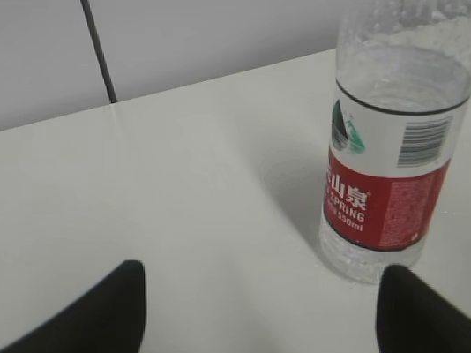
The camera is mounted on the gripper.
Do you need to move left to be aligned with the bottle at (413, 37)? Return JSON. -> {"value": false}
Homework: given the wrist camera view, must the robot's hand move up or down to point directly at the bottle? Return JSON. -> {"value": "up"}
Tell me how much farther the gripper must advance to line up with the bottle. Answer in centimetres. Return JSON. -> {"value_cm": 8.1}
